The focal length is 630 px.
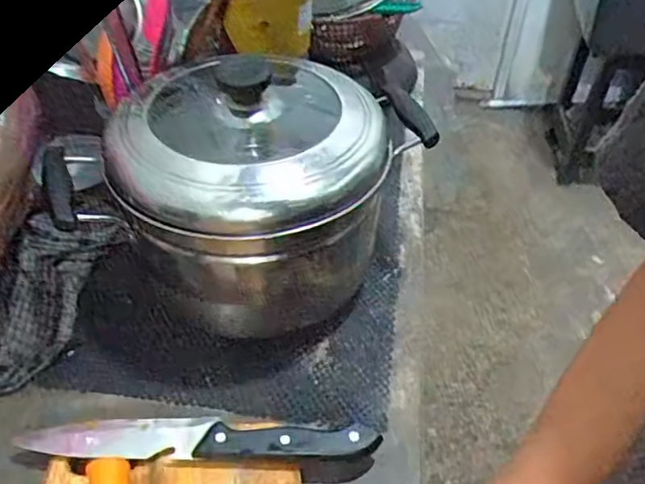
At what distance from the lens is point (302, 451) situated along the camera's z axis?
1.479ft

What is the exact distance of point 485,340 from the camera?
1585 mm

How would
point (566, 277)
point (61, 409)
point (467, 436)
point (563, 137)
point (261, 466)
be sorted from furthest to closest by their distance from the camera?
point (563, 137)
point (566, 277)
point (467, 436)
point (61, 409)
point (261, 466)

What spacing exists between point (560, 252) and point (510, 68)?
82.7 centimetres

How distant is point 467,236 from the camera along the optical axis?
180.6 centimetres

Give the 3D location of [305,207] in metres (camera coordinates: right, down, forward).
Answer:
(-0.012, -0.024, 0.443)

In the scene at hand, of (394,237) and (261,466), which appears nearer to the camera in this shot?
(261,466)

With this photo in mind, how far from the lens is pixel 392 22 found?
31.18 inches

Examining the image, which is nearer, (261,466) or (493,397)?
(261,466)

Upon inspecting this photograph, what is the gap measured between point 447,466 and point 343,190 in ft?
3.41

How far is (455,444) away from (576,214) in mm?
846

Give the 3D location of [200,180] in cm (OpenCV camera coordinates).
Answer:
(-8.5, -4.3, 43.6)

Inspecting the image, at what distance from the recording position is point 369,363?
54.2 cm

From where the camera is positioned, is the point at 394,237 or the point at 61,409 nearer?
the point at 61,409

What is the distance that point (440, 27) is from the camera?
188.6 cm

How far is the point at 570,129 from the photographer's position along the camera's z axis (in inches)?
73.00

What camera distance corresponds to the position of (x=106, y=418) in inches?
19.27

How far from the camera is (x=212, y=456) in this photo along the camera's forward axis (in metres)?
0.45

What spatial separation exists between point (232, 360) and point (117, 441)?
0.11 m

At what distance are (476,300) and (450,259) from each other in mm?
142

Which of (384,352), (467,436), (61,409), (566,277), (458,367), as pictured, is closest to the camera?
(61,409)

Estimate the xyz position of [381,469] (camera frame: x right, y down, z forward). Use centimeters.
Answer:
(4.4, 16.9, 46.9)

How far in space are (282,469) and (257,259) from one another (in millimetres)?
152
